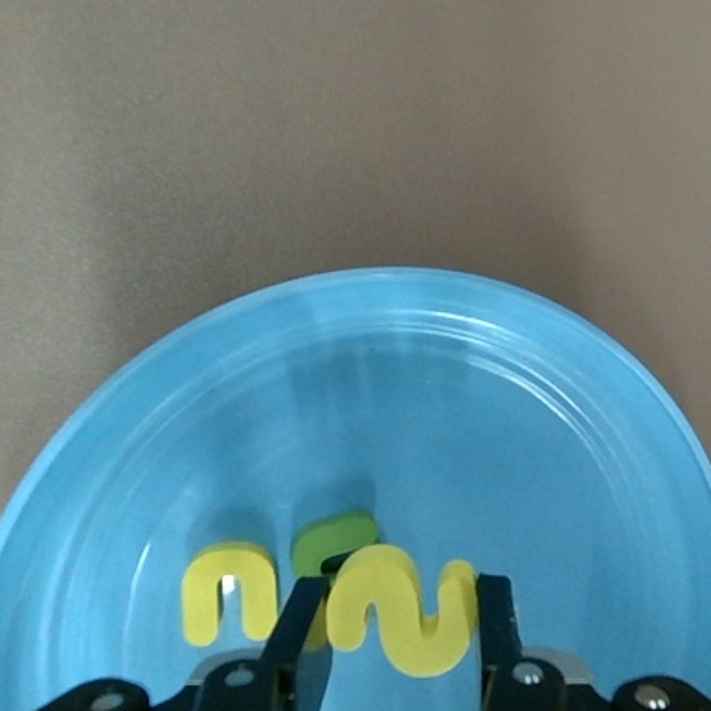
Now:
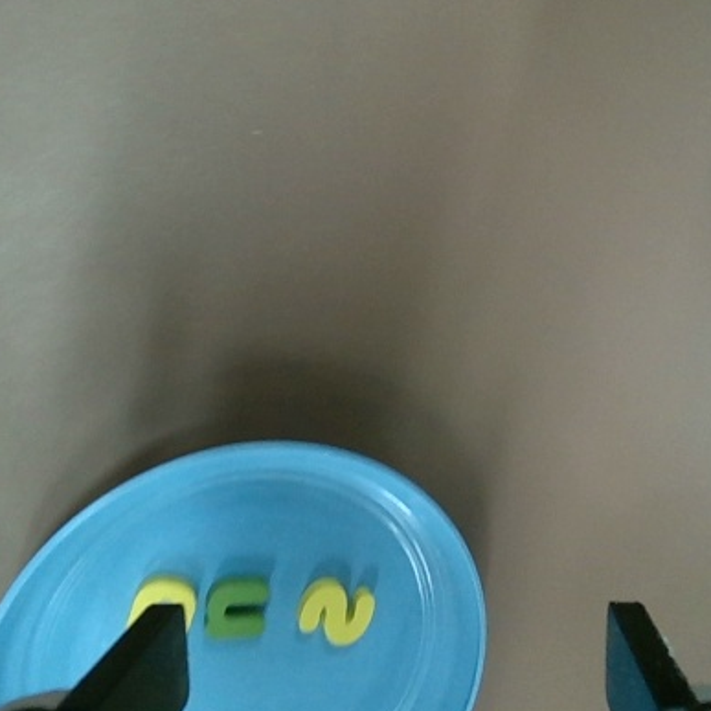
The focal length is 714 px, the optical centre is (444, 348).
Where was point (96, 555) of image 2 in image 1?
[98, 534]
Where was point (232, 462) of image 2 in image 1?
[244, 332]
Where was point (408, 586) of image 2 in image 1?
[581, 462]
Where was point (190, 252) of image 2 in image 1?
[88, 56]
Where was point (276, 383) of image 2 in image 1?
[282, 216]
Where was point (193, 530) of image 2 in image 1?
[233, 461]
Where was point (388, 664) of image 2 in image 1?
[591, 586]
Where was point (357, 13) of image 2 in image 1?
out of view
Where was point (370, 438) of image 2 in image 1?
[448, 262]
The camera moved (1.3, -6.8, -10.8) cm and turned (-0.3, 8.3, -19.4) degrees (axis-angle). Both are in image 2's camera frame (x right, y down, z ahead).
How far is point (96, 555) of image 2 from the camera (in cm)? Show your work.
Same point in image 1: (98, 534)
Lens distortion: small
With the camera's turn undone = (98, 534) rotated by (0.3, -8.3, 19.4) degrees = (-86, 392)
Shift in x = -86 − 96 = -182 px
Pixels from centre = -86 − 444 = -530 px
Depth = (focal length × move right − pixels from centre × move ahead) / shift = (714 × 1.3 − (-530) × (-10.8)) / (-182) = (928.2 − 5724) / (-182) = -4795.8 / (-182) = 26.4 cm
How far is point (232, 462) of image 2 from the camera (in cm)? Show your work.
Same point in image 1: (244, 332)
Lens distortion: small
With the camera's turn undone = (244, 332) rotated by (0.3, -8.3, 19.4) degrees = (147, 240)
Shift in y = 240 − 462 = -222 px
Pixels from centre = 240 − 348 = -108 px
Depth = (focal length × move down − pixels from centre × move ahead) / shift = (714 × (-6.8) − (-108) × (-10.8)) / (-222) = (-4855.2 − 1166.4) / (-222) = -6021.6 / (-222) = 27.1 cm
